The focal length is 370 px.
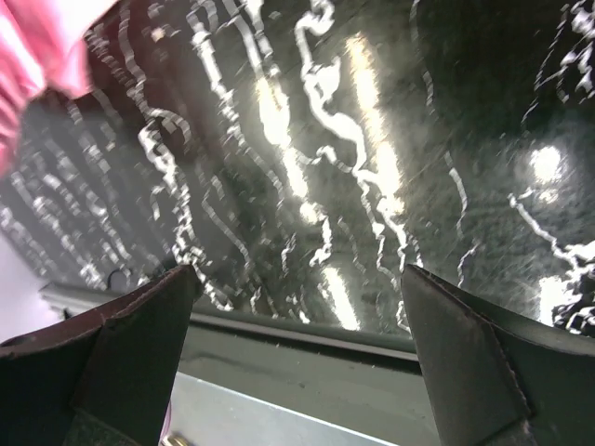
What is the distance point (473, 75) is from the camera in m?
0.164

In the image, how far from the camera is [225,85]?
234 millimetres

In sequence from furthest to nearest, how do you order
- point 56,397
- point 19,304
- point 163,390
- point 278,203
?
1. point 19,304
2. point 278,203
3. point 163,390
4. point 56,397

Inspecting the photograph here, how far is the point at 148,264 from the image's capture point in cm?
42.9

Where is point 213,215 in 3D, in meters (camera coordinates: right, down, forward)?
(-0.076, -0.010, 0.316)

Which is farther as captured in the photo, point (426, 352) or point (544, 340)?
point (426, 352)

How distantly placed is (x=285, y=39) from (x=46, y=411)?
19.4 centimetres

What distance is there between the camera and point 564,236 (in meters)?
0.183

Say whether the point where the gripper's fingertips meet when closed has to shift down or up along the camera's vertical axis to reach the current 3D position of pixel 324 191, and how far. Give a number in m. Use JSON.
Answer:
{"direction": "up", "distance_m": 0.043}

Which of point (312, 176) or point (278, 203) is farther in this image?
point (278, 203)

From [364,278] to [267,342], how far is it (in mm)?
173

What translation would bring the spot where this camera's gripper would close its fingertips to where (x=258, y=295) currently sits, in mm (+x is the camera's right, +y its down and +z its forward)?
(-39, 47, 201)

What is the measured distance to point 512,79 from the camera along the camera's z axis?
158mm

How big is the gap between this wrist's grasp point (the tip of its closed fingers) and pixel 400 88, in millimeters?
109

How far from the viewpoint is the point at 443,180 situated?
199 mm

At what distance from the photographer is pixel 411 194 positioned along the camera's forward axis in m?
0.213

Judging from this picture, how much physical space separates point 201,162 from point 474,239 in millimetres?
203

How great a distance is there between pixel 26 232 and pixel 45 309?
257mm

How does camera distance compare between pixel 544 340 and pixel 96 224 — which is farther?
pixel 96 224

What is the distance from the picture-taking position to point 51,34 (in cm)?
27.3

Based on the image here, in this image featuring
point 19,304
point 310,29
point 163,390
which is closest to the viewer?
point 163,390

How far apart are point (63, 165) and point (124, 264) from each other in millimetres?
137

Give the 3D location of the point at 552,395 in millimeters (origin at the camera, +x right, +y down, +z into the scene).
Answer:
(43, 29, 61)

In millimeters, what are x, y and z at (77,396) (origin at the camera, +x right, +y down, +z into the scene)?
(-45, 34, 72)

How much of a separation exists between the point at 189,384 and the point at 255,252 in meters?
0.380

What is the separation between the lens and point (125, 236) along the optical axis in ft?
1.371

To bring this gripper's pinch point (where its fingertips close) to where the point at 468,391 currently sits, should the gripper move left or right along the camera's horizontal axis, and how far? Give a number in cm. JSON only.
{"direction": "right", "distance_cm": 4.5}
